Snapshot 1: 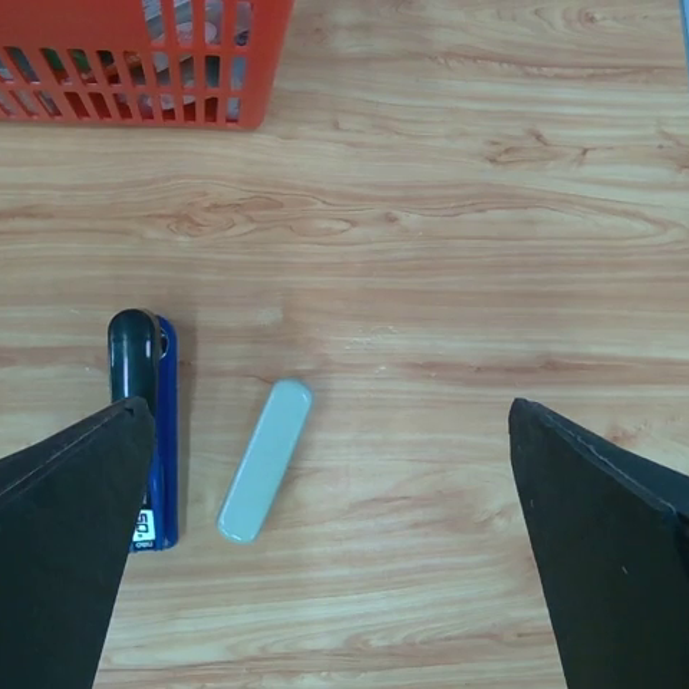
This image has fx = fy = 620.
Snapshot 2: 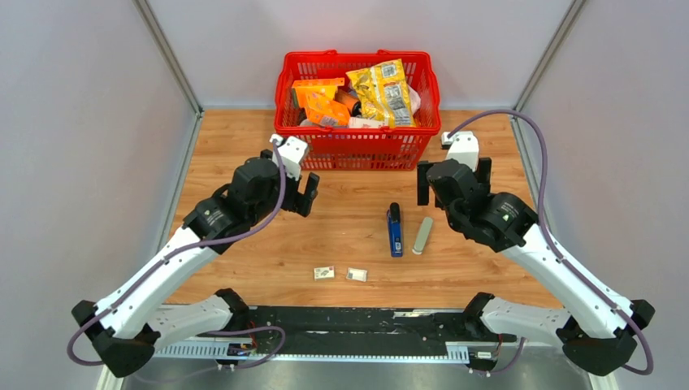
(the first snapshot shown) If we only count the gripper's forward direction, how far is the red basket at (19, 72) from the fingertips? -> around 26.4 cm
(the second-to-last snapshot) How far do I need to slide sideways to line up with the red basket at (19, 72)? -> left 17.8 cm
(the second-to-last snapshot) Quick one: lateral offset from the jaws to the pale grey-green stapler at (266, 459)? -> left 3.5 cm
